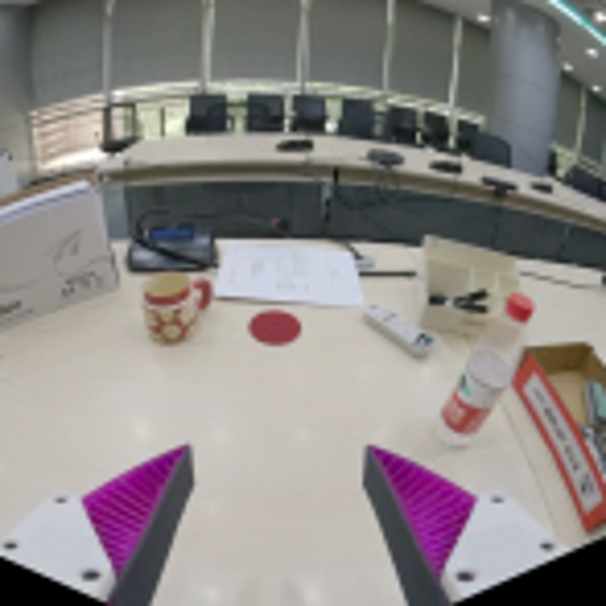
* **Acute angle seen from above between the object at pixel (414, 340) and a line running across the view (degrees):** 46 degrees
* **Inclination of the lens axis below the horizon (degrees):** 35 degrees
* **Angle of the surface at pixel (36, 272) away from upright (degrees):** 0 degrees
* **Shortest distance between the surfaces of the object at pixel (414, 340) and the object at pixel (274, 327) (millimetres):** 119 mm
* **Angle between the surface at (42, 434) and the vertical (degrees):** 90 degrees
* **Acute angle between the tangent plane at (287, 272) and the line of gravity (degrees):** 87 degrees
